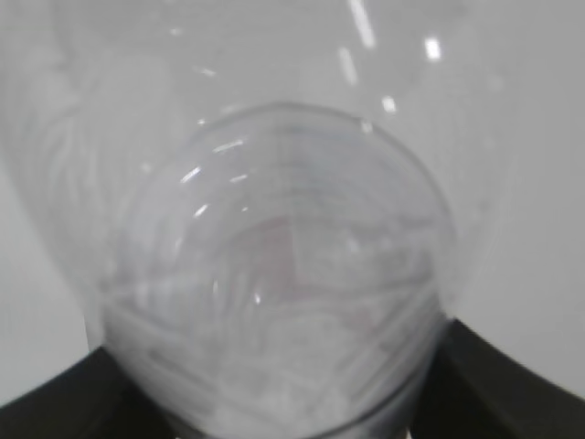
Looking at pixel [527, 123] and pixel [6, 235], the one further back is pixel [6, 235].
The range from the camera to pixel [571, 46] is 0.298m.
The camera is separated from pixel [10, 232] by 0.412m.
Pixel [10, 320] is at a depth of 0.368m.
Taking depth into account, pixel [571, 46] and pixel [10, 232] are 0.474m apart.
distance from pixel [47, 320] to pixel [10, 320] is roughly 0.043m
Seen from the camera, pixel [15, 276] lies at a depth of 0.395m.
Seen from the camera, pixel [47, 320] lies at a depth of 0.408m.
